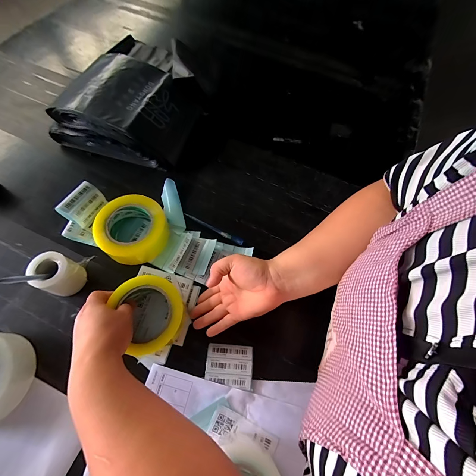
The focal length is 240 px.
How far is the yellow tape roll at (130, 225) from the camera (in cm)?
45.1
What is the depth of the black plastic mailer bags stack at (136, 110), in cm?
56.9
